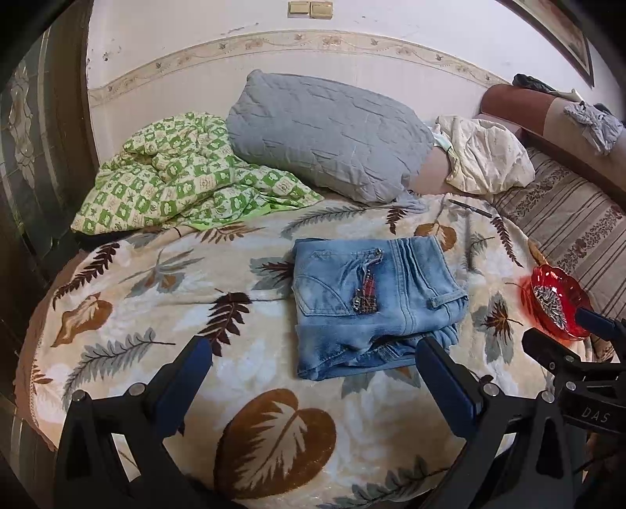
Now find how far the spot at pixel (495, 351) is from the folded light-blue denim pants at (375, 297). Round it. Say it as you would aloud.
eight inches
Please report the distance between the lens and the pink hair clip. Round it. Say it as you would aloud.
no pink hair clip in this image
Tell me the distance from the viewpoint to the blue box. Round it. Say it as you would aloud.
not in view
